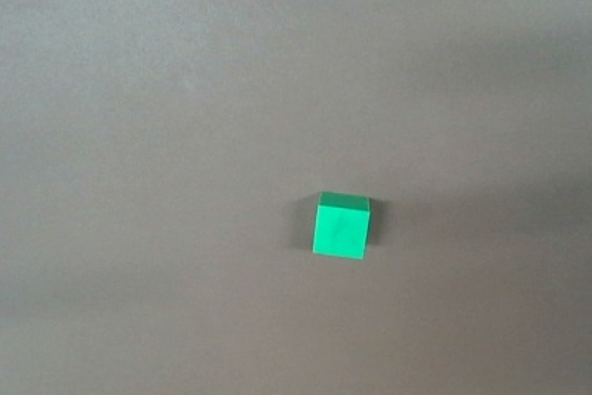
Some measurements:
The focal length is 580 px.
Can you tell whether the green cube is broader than 5 centimetres? Write 1 for yes and 0 for no.

0

